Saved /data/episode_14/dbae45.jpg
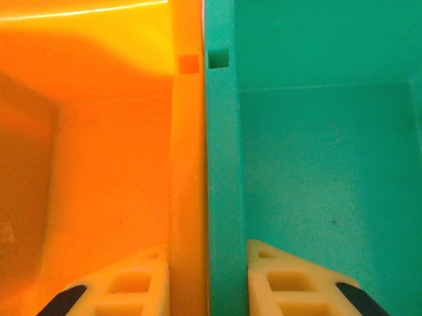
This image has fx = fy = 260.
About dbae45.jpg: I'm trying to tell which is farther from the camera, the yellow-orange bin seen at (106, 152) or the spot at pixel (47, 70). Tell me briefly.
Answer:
the yellow-orange bin seen at (106, 152)
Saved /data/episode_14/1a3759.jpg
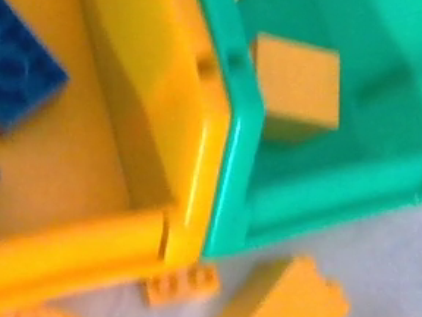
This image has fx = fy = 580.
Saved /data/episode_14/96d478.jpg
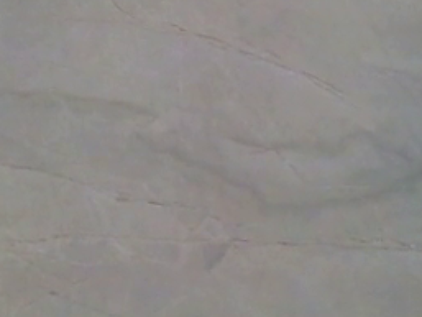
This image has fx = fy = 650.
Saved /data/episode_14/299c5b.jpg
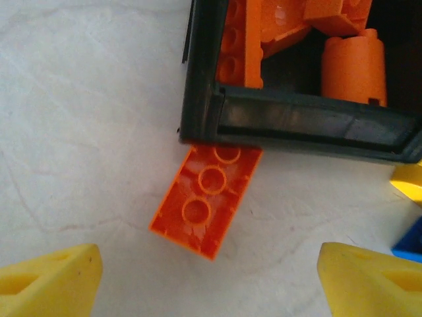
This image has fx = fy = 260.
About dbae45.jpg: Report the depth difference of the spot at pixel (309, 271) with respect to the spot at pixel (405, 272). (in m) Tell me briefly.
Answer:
-0.068 meters.
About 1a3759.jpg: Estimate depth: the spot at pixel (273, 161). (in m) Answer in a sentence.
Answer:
It's about 0.269 meters away.
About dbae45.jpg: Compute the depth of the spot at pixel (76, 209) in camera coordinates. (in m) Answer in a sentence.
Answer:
The depth is 0.160 meters.
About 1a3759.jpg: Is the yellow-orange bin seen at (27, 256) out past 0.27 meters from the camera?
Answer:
Nope
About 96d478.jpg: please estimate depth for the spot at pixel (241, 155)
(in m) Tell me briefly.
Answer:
Roughly 0.213 meters from the viewpoint.
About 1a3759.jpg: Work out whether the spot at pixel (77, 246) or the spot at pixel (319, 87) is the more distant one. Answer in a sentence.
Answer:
I think the spot at pixel (319, 87).
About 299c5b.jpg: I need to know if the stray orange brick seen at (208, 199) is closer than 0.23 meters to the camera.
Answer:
Yep
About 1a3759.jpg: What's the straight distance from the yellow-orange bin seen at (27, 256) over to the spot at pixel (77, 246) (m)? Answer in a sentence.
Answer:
The distance is about 0.017 meters.
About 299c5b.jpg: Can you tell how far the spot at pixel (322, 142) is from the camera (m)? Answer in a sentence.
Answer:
It's about 0.118 meters away.
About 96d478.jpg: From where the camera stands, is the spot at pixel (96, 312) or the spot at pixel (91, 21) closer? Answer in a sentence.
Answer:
The spot at pixel (96, 312) is nearer the lens.
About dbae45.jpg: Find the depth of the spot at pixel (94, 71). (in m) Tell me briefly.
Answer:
Roughly 0.144 meters from the viewpoint.
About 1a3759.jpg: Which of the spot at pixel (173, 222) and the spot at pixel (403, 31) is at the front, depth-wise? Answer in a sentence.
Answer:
The spot at pixel (173, 222) is closest.
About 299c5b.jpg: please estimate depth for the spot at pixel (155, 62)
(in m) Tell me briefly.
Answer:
0.145 meters from the camera.
